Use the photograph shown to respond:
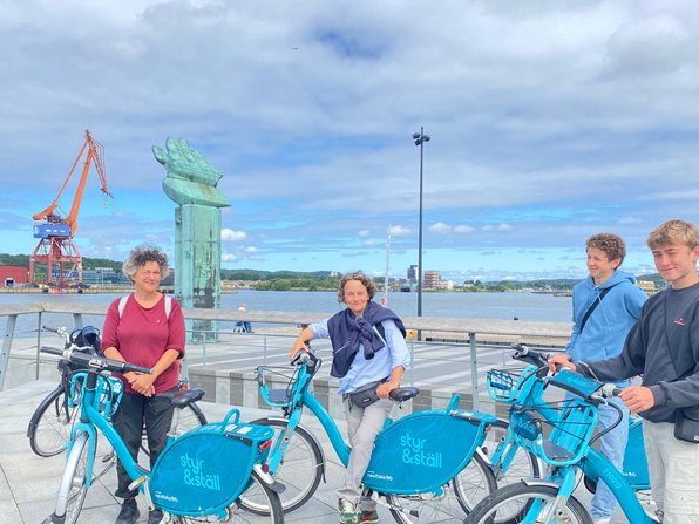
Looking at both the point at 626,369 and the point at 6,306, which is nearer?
the point at 626,369

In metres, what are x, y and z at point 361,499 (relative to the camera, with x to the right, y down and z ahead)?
(0.07, 1.29, 3.15)

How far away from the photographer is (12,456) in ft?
14.8

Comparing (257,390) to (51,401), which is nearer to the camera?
(51,401)

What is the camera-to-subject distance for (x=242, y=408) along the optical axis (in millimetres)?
6619

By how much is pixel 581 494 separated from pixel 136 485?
287 centimetres

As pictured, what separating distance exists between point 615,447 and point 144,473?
247cm

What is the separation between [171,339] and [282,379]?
6645 mm

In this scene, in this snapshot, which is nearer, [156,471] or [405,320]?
[156,471]

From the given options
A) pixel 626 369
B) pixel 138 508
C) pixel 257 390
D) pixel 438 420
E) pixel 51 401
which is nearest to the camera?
pixel 626 369

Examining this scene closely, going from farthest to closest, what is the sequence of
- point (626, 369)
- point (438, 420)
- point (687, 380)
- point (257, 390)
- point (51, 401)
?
point (257, 390) → point (51, 401) → point (438, 420) → point (626, 369) → point (687, 380)

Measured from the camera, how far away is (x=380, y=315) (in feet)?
10.7

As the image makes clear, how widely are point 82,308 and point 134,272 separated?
366 cm

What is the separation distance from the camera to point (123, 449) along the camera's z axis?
10.0 ft

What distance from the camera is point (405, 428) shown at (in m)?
3.04

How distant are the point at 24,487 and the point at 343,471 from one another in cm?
221

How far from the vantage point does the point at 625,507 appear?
92.2 inches

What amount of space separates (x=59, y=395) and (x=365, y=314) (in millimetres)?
2926

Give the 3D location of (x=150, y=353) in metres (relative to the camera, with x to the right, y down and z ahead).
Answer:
(-1.14, 0.52, 3.29)

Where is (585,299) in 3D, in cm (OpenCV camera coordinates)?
(129, 21, 324)

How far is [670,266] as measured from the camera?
2.21 m

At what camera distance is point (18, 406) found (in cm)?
613

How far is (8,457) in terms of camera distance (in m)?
4.46
